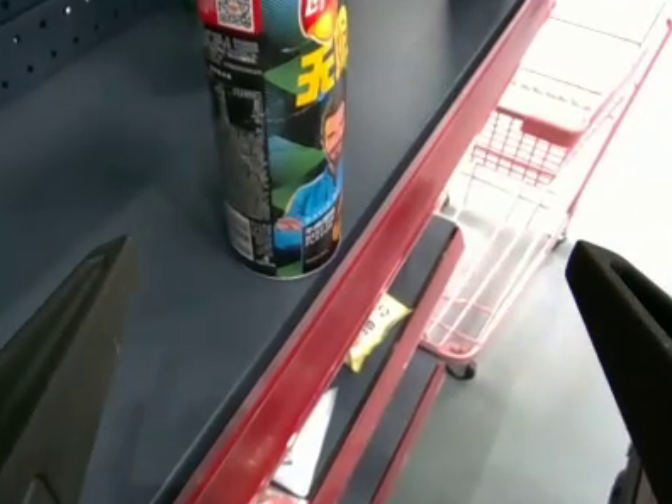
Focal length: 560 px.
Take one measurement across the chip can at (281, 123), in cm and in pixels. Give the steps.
Real span ≈ 6.2 cm
Endpoints: (214, 123), (345, 123)
Apparent span = 345 - 214 = 131 px
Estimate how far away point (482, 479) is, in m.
1.24
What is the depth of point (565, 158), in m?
0.80
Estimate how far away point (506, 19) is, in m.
0.51
